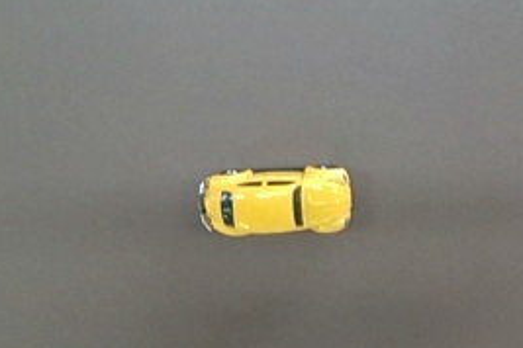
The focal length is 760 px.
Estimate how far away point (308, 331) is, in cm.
59.2
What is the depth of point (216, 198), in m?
0.54
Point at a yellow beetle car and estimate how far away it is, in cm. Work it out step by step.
Location: (271, 200)
Opposite edges: (200, 204), (350, 198)
Size in pixels = sqrt((350 - 200)**2 + (204 - 198)**2) = 150 px
Real size ~ 10.9 cm
Distance from the camera = focal length * real size / size in pixels = 760 * 10.9 / 150 = 55.2 cm
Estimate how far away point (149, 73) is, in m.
0.54
